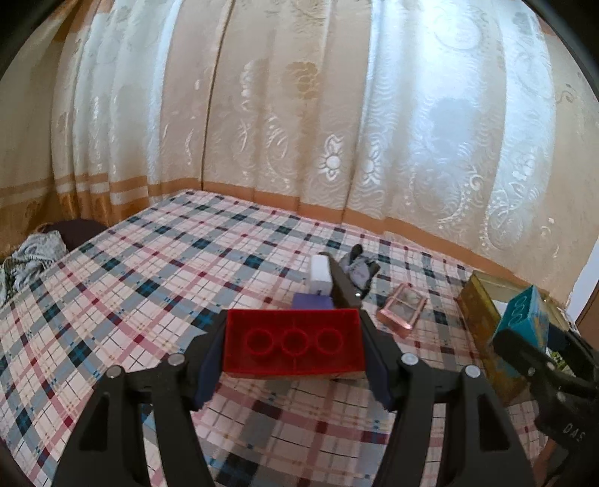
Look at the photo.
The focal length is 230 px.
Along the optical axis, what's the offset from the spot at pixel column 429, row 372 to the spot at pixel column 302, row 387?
That's about 0.092 m.
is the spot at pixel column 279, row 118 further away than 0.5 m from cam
No
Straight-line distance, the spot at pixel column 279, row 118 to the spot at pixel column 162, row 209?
My estimate is 0.274 m.
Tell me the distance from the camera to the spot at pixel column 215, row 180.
0.460 m from the camera.
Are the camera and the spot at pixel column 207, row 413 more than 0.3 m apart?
No
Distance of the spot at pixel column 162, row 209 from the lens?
It's 0.377 m away.
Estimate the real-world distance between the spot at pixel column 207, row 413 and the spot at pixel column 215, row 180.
approx 0.448 m
